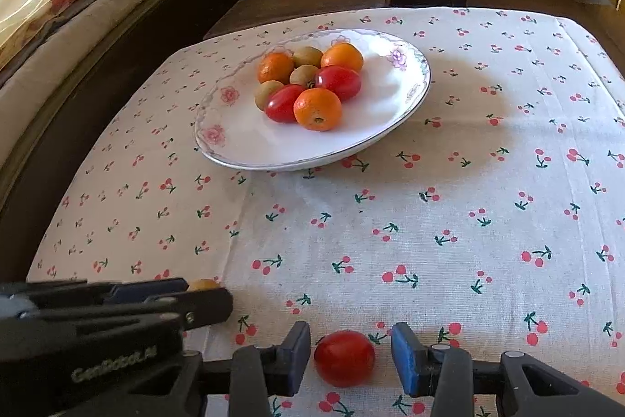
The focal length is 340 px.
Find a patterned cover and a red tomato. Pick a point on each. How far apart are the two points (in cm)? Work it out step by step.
Patterned cover: at (520, 216), depth ≈ 18.6 cm
Red tomato: at (343, 356), depth ≈ 13.4 cm
Gap across the image ≈ 12.3 cm
Depth gap = 18.6 − 13.4 = 5.2 cm
Straight-line distance = √(gap across the image² + depth gap²) = √(12.3² + 5.2²) = 13.4 cm
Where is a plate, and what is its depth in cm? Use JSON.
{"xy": [234, 133], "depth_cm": 25.0}
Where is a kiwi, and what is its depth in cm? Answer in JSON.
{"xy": [267, 88], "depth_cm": 24.8}
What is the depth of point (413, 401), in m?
0.15
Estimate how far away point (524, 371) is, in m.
0.08
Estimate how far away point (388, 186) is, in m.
0.21
